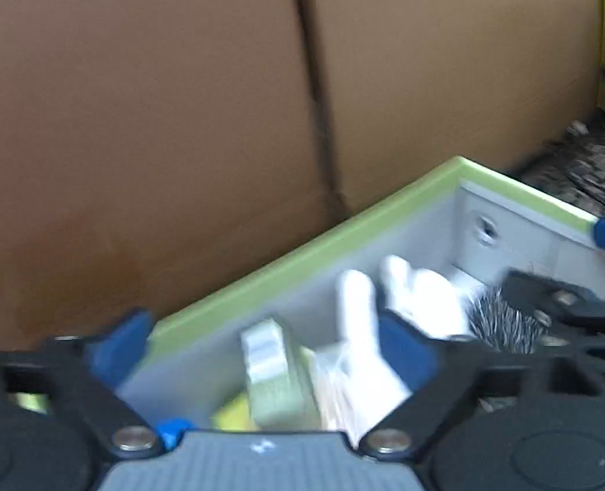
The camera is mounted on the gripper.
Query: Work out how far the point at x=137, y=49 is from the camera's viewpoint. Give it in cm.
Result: 15.8 centimeters
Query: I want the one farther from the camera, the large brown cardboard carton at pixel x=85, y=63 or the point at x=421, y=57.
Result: The point at x=421, y=57
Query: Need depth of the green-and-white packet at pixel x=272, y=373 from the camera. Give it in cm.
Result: 16.5 centimeters
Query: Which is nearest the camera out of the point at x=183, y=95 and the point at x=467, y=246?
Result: The point at x=183, y=95
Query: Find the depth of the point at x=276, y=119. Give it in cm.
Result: 21.5 centimeters
